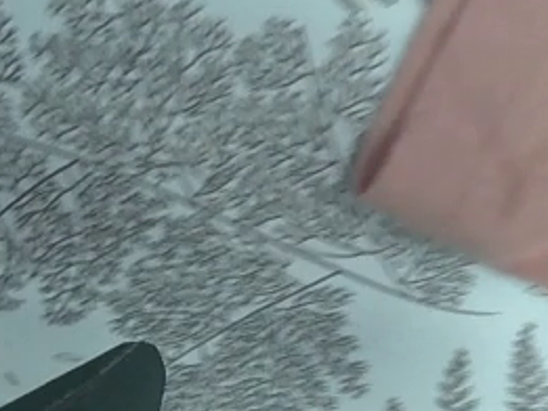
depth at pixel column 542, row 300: 0.192 meters
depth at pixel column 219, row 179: 0.183 meters
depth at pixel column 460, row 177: 0.181 meters
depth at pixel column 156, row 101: 0.178 meters
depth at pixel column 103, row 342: 0.196 meters
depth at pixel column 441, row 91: 0.176 meters
